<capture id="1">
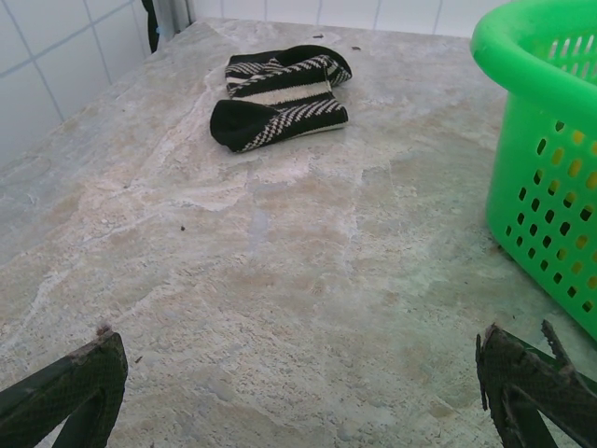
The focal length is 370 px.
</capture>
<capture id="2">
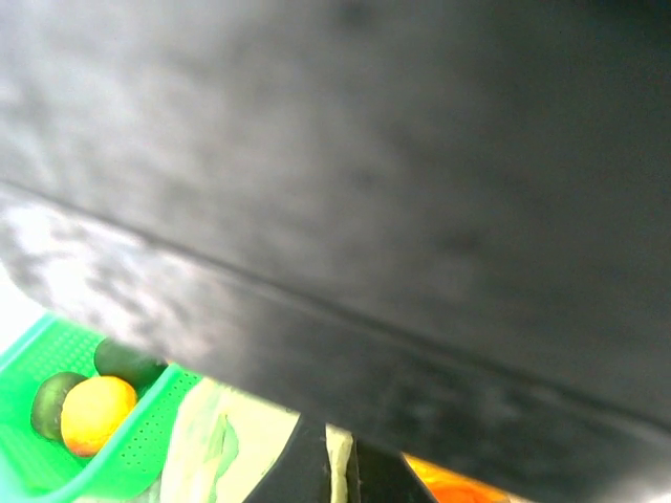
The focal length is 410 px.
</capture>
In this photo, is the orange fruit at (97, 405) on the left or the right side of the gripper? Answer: left
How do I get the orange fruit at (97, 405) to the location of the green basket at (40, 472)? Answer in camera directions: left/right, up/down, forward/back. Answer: 28 mm to the left, 44 mm down, 40 mm back
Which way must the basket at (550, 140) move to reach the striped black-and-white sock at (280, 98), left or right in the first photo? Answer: left
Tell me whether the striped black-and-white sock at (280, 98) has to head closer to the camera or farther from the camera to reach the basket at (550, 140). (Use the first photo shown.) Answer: closer
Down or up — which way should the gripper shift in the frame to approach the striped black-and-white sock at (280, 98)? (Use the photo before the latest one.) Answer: up
